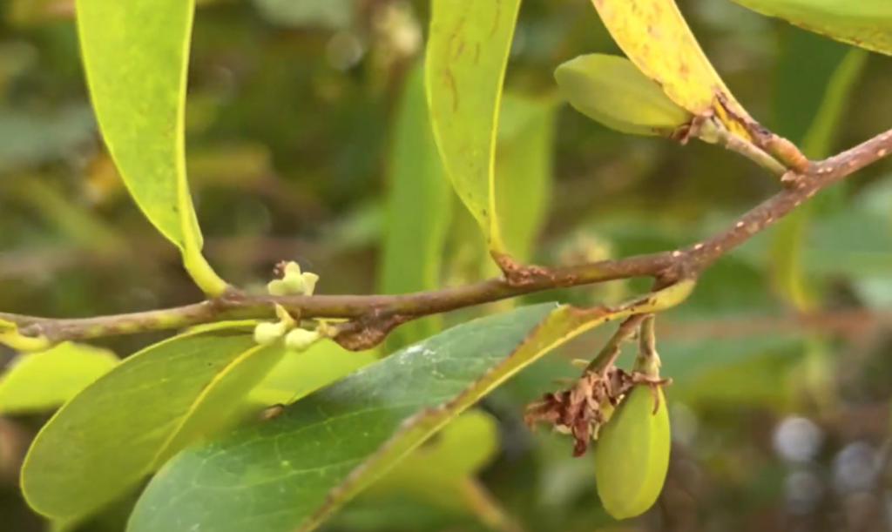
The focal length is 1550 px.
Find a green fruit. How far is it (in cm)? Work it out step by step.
Location: (619, 94)
Edges: (558, 68), (681, 124)
Apparent size = √((681 − 558)² + (124 − 68)²) = 135 px
Physical size ≈ 1.8 cm
Distance = focal length × physical size / apparent size = 1550 × 1.8 / 135 = 20.7 cm
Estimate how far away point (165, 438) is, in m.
0.213
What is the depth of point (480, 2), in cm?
19.5
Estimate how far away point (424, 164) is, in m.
0.302
